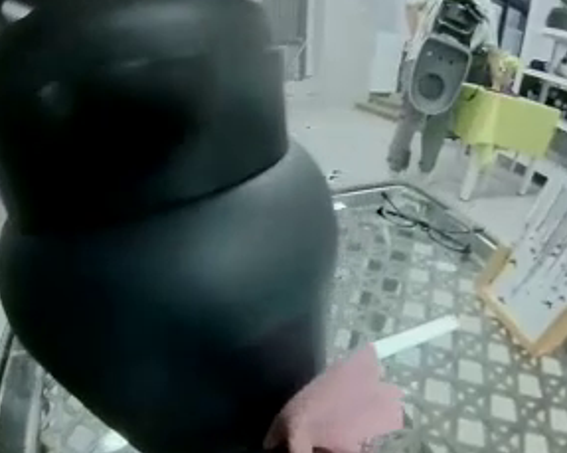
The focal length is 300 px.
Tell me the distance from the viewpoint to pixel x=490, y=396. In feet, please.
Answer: 0.6 feet
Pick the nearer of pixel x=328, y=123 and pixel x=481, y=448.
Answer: Pixel x=481, y=448
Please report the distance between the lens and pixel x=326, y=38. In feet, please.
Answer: 14.5 feet
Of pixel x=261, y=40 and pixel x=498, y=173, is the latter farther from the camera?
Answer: Yes
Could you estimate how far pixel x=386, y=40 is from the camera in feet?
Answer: 15.1 feet
